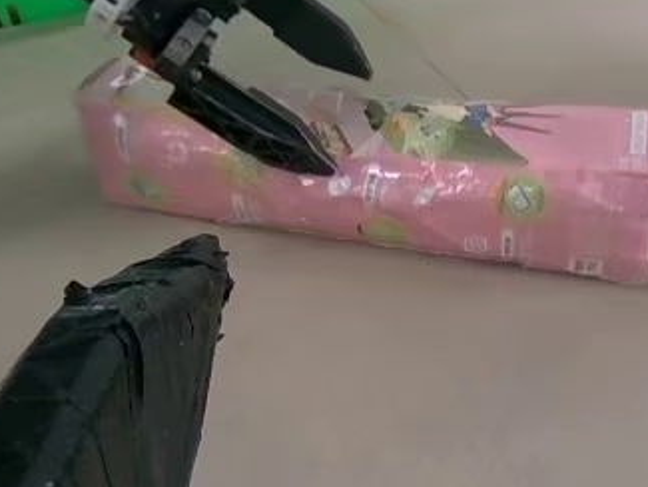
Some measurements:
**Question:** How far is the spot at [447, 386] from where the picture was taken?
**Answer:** 303 mm

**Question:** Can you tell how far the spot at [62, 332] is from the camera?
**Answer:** 72 mm

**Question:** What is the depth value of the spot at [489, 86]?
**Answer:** 468 mm

